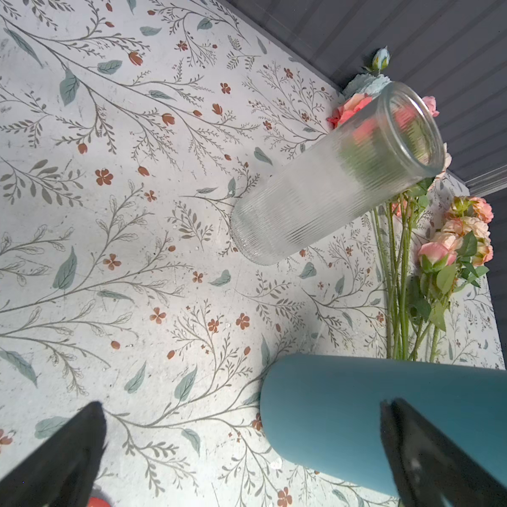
**To bring the floral table cover at [60, 138] to the middle of the view, should the image content be dragged right or left?**
Right.

**For someone facing the lens head-on, which arm, left or right, could reach the floral table cover at [60, 138] without crossing their body?**
Right.

